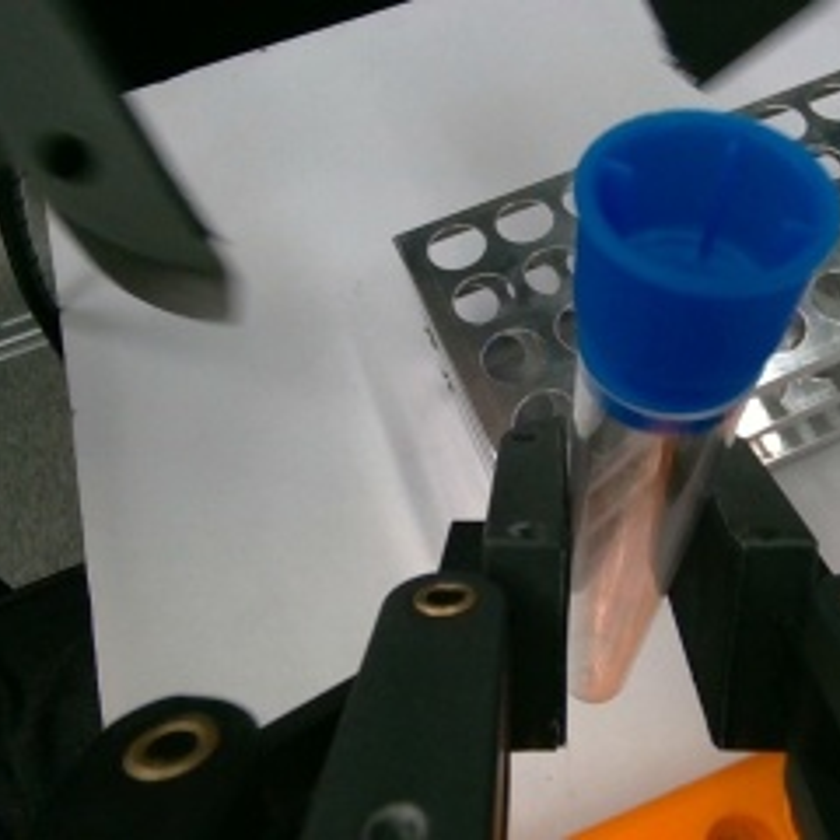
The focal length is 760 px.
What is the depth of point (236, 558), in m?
0.276
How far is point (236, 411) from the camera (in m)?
0.309
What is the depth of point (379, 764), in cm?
4.8
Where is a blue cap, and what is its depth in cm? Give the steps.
Location: (705, 197)
Edges: (708, 113), (708, 414)
Apparent size = 414 − 113 = 301 px
Physical size ≈ 1.7 cm
Depth = focal length × physical size ÷ apparent size = 760 × 1.7 ÷ 301 = 4.3 cm
